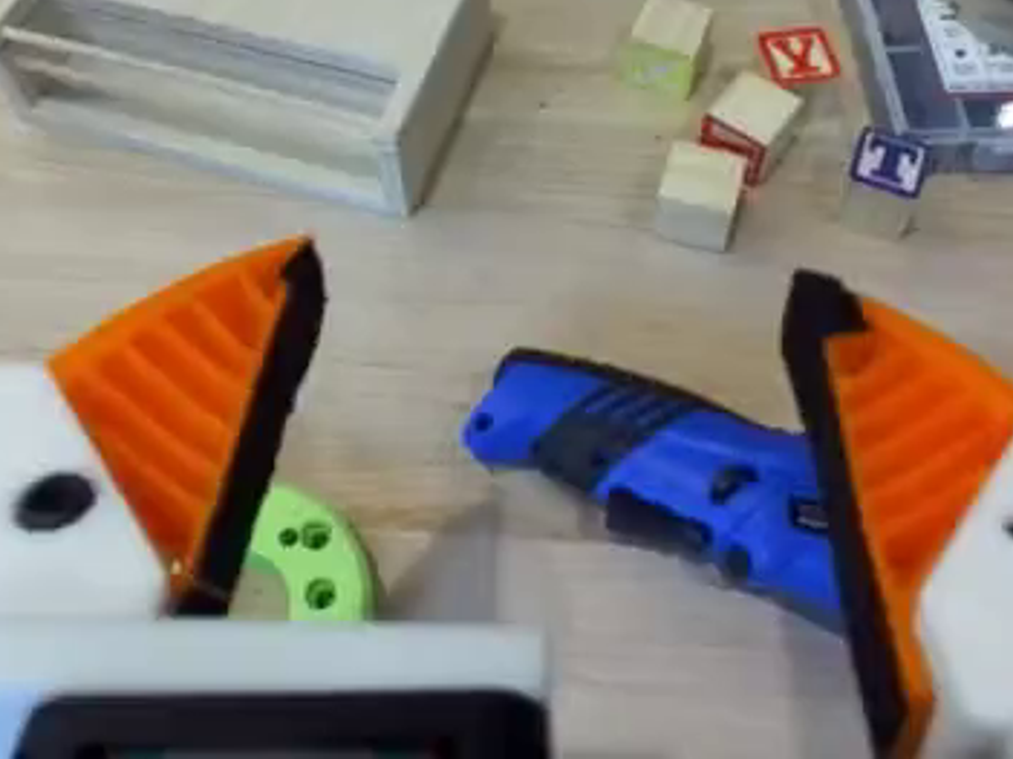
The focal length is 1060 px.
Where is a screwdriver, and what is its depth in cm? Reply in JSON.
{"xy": [662, 477], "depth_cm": 33.9}
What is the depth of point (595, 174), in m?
0.45
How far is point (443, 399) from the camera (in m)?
0.39
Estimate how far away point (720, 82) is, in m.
0.48
